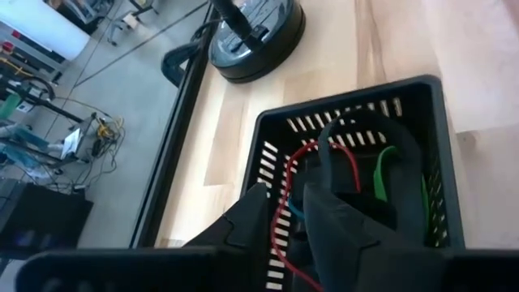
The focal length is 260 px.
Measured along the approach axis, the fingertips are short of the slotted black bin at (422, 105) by 4.5 cm.
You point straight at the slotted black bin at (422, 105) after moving 7.7 cm to the right and 2.9 cm up.
